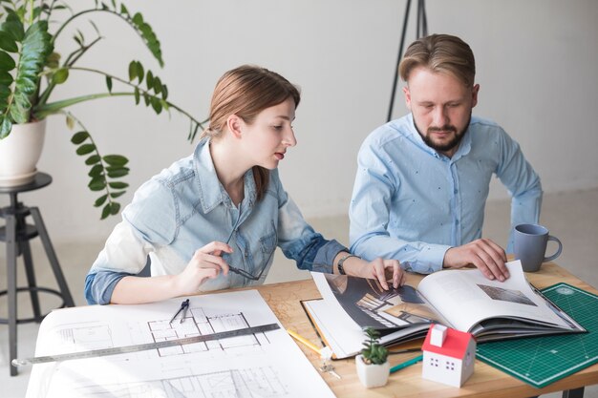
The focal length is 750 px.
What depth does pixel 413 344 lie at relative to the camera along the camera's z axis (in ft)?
4.69

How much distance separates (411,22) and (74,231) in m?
2.12

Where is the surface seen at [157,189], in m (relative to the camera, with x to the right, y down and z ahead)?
(-0.31, -0.02, 1.67)

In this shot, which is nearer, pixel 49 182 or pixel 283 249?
pixel 283 249

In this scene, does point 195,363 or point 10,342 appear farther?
point 10,342

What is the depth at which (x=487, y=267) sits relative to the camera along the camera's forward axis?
5.50 ft

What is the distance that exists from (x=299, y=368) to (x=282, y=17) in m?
2.87

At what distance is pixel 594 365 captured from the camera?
1360 mm

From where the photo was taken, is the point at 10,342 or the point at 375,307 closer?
the point at 375,307

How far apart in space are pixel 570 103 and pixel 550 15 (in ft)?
1.83

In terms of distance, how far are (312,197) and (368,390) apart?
3.01 meters

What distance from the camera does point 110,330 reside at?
1465mm

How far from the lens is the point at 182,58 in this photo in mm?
3814

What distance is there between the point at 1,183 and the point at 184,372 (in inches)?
63.0

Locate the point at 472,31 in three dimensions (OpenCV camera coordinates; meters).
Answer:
(0.98, -0.95, 4.24)

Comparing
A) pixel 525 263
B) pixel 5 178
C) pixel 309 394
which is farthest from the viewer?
pixel 5 178

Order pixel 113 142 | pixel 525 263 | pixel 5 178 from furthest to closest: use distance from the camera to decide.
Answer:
pixel 113 142 → pixel 5 178 → pixel 525 263

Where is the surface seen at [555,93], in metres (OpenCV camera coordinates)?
(1.54, -0.64, 4.53)

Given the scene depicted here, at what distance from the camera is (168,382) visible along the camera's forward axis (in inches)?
50.3

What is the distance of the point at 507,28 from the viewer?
4305mm

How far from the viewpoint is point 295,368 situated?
1.33 m

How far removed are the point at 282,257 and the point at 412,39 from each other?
1.41m

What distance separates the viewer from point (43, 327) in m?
1.49
